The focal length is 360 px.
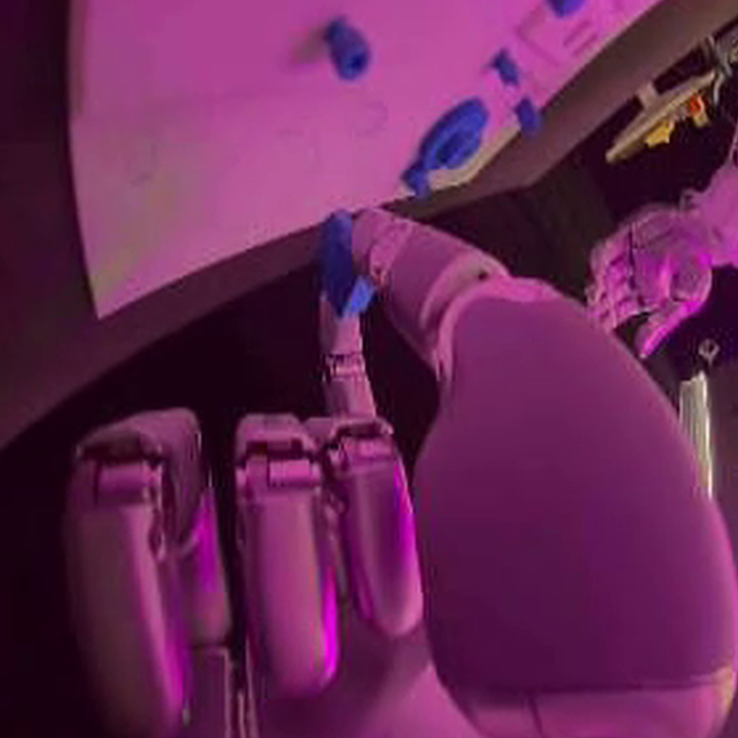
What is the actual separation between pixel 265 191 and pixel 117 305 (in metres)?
0.094

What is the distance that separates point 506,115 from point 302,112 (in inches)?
9.16

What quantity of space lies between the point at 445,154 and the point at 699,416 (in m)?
2.756

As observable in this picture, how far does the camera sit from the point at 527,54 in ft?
0.658

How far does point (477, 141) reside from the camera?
250mm

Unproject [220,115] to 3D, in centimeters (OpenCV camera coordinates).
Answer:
(-5.9, -7.6, 11.9)

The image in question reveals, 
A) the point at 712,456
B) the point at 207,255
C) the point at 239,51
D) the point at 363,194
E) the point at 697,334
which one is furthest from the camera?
the point at 697,334

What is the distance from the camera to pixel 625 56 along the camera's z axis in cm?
28.3

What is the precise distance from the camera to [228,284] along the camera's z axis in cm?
27.1

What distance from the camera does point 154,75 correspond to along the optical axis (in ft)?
0.269

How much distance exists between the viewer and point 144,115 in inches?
3.71

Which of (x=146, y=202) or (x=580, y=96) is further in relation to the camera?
(x=580, y=96)

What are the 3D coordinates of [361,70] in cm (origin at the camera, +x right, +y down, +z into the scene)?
(-0.5, -8.2, 10.7)

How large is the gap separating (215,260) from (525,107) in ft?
0.911

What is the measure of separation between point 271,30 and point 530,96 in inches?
11.14

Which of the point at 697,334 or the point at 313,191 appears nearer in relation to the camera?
the point at 313,191

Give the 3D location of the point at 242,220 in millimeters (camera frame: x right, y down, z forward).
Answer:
(-74, -67, 192)

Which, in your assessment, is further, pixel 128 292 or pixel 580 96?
pixel 580 96

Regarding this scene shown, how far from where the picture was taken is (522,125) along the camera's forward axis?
0.280 meters

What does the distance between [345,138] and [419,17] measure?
2.89 inches

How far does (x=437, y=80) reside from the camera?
18.5 centimetres

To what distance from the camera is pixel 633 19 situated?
0.659 ft

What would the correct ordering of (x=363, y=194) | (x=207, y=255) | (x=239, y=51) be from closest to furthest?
(x=239, y=51)
(x=207, y=255)
(x=363, y=194)
